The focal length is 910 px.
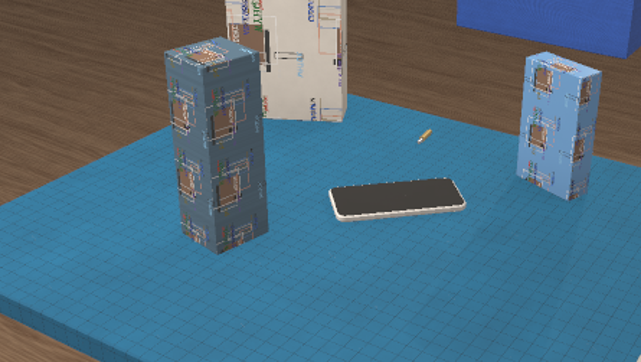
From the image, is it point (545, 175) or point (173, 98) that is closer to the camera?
point (173, 98)

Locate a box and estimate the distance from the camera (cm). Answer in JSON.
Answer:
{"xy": [558, 124], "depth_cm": 107.4}

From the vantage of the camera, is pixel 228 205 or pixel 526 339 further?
pixel 228 205

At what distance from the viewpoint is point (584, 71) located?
1.041m

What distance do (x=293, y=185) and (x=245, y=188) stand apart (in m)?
0.157

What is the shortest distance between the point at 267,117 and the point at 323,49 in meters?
0.138

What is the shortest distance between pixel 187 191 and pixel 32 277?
0.181m

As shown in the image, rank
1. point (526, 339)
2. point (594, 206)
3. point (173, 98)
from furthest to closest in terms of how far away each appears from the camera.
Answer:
point (594, 206), point (173, 98), point (526, 339)

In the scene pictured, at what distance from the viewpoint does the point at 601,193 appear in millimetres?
1113

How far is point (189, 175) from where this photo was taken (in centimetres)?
99.8

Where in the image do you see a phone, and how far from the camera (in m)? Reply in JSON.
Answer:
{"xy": [395, 199], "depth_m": 1.095}

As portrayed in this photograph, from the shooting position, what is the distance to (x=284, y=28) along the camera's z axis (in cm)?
127.1

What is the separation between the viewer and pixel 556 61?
42.23 inches

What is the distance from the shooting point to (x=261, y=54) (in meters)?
1.294

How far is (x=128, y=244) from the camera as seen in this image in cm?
103.6

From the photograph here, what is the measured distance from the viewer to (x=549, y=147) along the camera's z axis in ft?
3.601

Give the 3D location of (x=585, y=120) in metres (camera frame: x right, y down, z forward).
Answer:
(0.316, -0.072, 1.055)

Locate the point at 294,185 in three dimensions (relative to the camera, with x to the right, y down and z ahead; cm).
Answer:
(-3.2, 0.5, 115.2)

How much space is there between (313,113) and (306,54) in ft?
0.298
